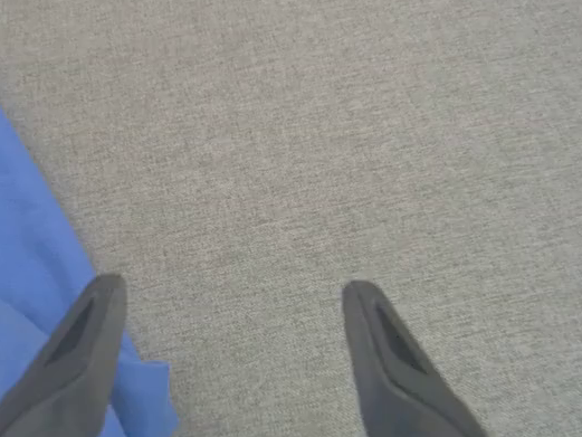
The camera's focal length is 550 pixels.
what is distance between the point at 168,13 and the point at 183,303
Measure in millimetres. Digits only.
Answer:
142
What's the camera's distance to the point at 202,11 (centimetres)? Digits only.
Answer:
25.4
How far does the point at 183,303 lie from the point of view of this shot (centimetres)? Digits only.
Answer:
18.7
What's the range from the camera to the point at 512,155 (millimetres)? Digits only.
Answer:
221
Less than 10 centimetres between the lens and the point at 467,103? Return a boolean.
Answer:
False
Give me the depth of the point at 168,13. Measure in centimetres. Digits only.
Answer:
25.3
